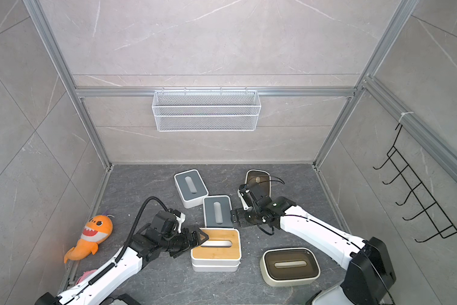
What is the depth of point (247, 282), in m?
0.835
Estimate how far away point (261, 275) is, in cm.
83.6
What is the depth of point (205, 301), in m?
0.795
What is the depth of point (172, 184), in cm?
112.9
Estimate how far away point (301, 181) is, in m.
1.158
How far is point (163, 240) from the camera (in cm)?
65.4
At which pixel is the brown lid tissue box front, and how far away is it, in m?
(279, 268), 0.813 m
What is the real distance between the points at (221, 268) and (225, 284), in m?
0.056
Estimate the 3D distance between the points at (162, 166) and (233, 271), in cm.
66.2
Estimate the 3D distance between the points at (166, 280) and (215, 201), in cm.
38.6
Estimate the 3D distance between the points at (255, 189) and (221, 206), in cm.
34.7
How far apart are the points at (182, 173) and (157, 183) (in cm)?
14.7
